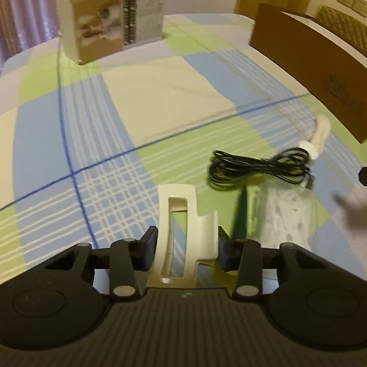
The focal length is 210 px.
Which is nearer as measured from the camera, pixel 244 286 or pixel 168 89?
pixel 244 286

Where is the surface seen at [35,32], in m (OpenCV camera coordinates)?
(-0.732, -0.732, 0.625)

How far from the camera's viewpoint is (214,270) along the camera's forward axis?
0.519 feet

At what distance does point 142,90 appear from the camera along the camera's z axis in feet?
0.881

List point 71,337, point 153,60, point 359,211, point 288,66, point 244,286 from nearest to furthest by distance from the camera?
1. point 71,337
2. point 244,286
3. point 359,211
4. point 153,60
5. point 288,66

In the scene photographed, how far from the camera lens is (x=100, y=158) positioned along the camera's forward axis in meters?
0.207

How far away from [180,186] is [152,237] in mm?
61

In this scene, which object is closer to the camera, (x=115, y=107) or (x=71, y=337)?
(x=71, y=337)

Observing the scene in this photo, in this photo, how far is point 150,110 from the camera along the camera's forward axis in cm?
25.0

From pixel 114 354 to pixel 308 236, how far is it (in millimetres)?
177

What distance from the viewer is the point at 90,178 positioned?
0.638ft

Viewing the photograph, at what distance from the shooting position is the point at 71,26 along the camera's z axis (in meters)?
0.230

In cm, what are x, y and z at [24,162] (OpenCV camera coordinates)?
(-18.6, -2.4, 19.3)

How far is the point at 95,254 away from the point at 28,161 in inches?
7.30

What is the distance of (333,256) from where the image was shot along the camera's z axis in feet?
0.562

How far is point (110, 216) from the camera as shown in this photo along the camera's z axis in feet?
0.583

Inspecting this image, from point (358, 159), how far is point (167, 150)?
302 mm

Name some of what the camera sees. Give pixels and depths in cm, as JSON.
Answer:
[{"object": "cream plastic clip", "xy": [180, 226], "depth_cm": 17.4}]
